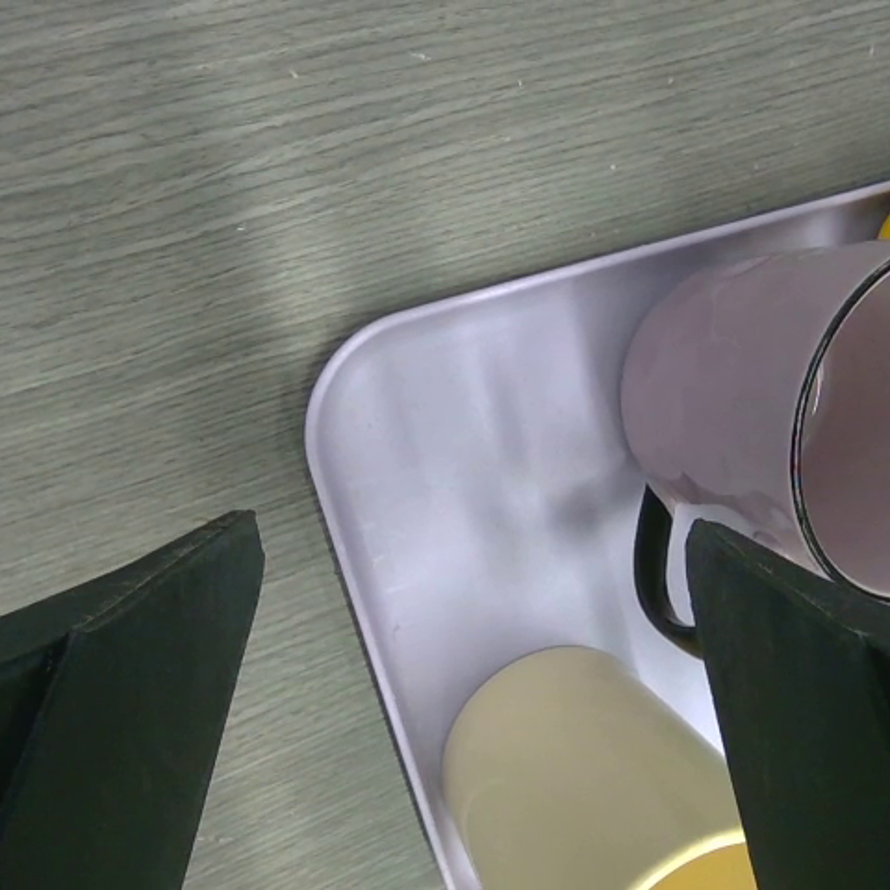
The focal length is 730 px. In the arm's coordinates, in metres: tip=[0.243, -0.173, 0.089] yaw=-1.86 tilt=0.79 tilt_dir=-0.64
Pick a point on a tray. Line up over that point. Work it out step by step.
Tray: at (479, 483)
Spot straight below the gripper: (394, 469)
Gap right in the image ≈ 0.027 m
Gap up in the image ≈ -0.006 m
Image right, in the arm's axes = (cos(yaw), sin(yaw)) = (cos(-1.86), sin(-1.86)) = (-0.285, -0.958)
Image up, in the arm's axes = (-sin(yaw), cos(yaw)) = (0.958, -0.285)
Move = gap right × image right + gap up × image up = 0.027 × (-0.285, -0.958) + (-0.006) × (0.958, -0.285) = (-0.013, -0.024) m
Target = tip + move = (0.243, -0.173) + (-0.013, -0.024) = (0.230, -0.197) m
Length of the move = √((-0.013)² + (-0.024)²) = 0.027 m
Already lined up (within 0.02 m)? 0.027 ≥ 0.02, so no
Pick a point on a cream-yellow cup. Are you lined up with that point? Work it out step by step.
Cream-yellow cup: at (579, 787)
Spot straight below the gripper: (394, 469)
Gap right in the image ≈ 0.034 m
Gap up in the image ≈ -0.074 m
Image right, in the arm's axes = (cos(yaw), sin(yaw)) = (cos(-1.86), sin(-1.86)) = (-0.285, -0.958)
Image up, in the arm's axes = (-sin(yaw), cos(yaw)) = (0.958, -0.285)
Move = gap right × image right + gap up × image up = 0.034 × (-0.285, -0.958) + (-0.074) × (0.958, -0.285) = (-0.081, -0.011) m
Target = tip + move = (0.243, -0.173) + (-0.081, -0.011) = (0.162, -0.184) m
Length of the move = √((-0.081)² + (-0.011)²) = 0.082 m
Lined up (within 0.02 m)? 0.082 ≥ 0.02, so no
